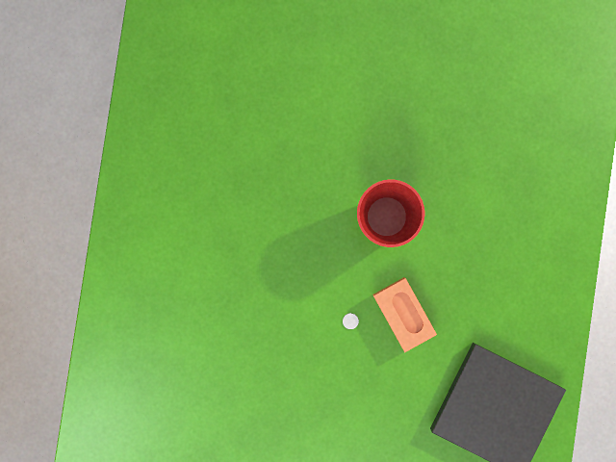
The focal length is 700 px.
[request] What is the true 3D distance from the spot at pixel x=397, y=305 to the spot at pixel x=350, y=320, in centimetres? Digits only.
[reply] 6.3
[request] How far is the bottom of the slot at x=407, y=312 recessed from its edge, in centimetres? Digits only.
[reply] 0.6
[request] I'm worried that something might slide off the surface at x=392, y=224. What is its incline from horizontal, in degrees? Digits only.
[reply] 0
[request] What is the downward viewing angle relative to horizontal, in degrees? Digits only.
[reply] 86
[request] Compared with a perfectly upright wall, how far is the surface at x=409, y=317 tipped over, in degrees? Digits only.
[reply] 90
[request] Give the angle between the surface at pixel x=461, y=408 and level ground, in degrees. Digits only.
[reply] 0
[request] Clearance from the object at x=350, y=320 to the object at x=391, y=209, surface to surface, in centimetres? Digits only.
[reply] 9.9
